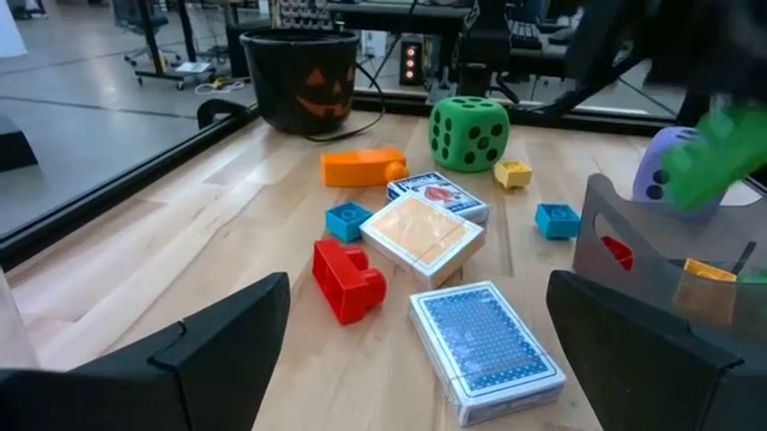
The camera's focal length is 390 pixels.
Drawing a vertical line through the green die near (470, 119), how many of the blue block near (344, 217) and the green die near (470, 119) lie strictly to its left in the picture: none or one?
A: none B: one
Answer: B: one
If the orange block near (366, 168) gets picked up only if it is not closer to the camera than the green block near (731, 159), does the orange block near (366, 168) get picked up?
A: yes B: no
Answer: A: yes
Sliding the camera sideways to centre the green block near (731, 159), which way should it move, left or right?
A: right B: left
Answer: A: right
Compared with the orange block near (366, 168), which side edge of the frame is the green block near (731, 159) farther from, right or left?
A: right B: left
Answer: B: left
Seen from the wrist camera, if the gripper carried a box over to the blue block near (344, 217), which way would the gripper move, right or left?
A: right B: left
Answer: B: left
